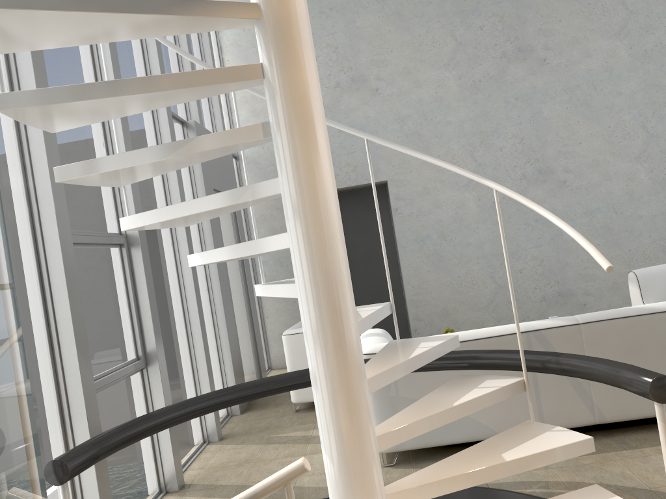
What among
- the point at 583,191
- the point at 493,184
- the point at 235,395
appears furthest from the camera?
the point at 583,191

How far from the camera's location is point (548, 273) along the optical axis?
6.96 m

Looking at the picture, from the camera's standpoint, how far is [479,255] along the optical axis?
7022 mm

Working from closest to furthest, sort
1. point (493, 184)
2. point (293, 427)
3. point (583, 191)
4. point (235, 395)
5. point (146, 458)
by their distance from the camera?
point (493, 184) < point (235, 395) < point (146, 458) < point (293, 427) < point (583, 191)

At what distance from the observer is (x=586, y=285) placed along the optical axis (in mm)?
6934

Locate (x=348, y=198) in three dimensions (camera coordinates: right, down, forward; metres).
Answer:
(0.20, -0.66, 7.49)

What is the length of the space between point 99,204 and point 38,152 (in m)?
0.72

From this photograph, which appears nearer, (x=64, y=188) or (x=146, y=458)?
(x=64, y=188)

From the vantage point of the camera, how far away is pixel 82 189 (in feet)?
10.5

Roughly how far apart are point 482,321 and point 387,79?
125 inches

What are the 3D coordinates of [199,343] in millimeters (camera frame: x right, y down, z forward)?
(-1037, 729, 4476)

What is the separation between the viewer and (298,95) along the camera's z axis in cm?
198

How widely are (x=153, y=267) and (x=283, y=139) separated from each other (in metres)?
2.36

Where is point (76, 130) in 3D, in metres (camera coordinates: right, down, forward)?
(-1.44, -0.67, 3.23)

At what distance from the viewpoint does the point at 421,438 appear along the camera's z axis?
3365mm

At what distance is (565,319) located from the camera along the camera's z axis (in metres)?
3.35

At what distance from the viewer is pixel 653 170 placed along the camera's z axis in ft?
22.6

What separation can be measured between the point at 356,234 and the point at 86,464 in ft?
18.0

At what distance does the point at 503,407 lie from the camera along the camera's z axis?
3337mm

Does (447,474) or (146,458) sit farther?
(146,458)

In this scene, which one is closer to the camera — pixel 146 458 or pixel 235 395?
pixel 235 395

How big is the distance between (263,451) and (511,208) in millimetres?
4394

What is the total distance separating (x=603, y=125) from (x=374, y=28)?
300 centimetres
